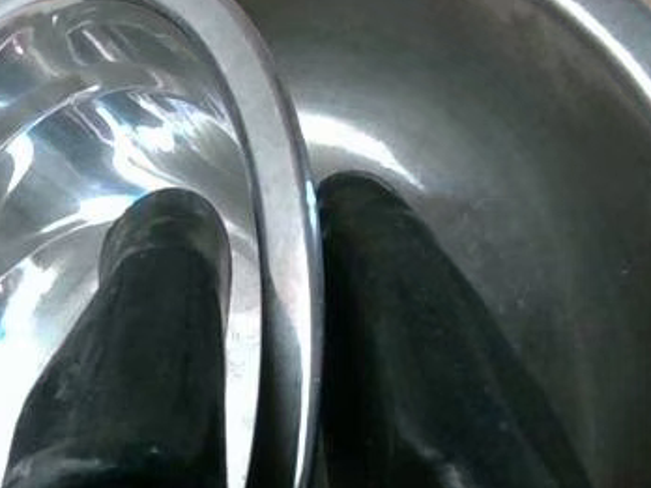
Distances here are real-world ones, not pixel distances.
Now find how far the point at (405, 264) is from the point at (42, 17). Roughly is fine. 0.09m.
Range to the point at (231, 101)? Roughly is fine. 0.08m.
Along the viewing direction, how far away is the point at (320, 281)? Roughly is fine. 0.07m.
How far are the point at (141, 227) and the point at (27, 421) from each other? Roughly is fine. 0.03m.
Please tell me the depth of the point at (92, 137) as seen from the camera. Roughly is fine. 0.14m.
